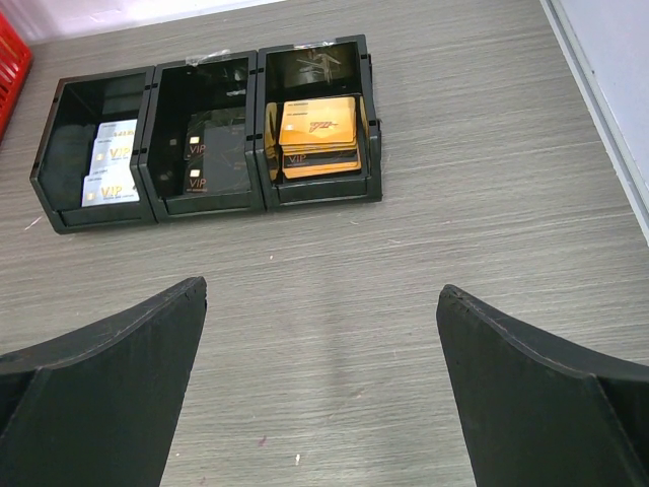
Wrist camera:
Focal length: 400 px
The spot at (273, 331) appears at a camera distance of 0.390 m.
The spot at (145, 406) appears at a camera distance of 0.102 m.
The spot at (478, 91) appears at a camera distance of 0.474 m.
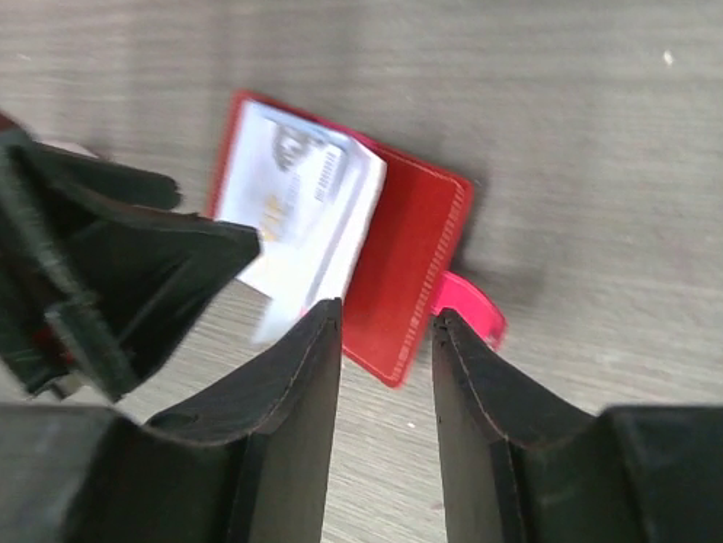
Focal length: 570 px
The spot at (80, 189) appears at a camera distance of 0.167 m.
The spot at (249, 201) appears at a camera distance of 0.312 m.
The spot at (329, 10) appears at a camera distance of 0.286 m.
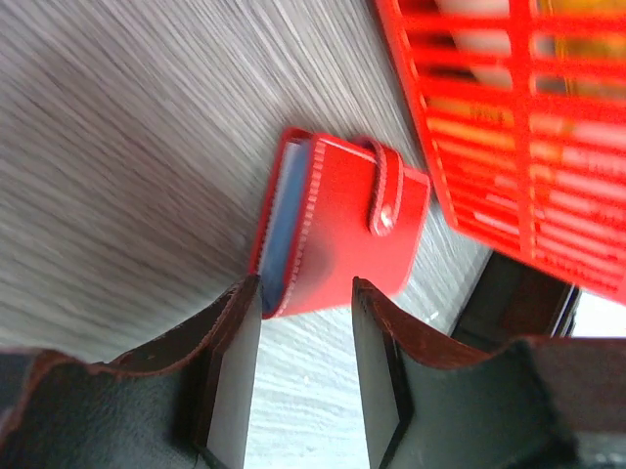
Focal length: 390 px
The spot at (58, 223) appears at a camera distance of 0.100 m.
The spot at (172, 43) appears at a camera distance of 0.108 m.
The spot at (240, 309) appears at a camera distance of 0.104 m.
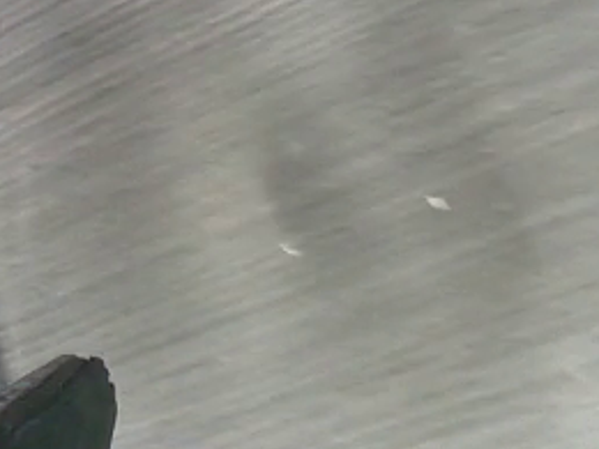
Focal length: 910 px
The spot at (448, 369) appears at a camera distance of 0.201 m.
The spot at (478, 316) appears at a camera distance of 0.196 m.
The spot at (376, 383) appears at a camera distance of 0.206 m.
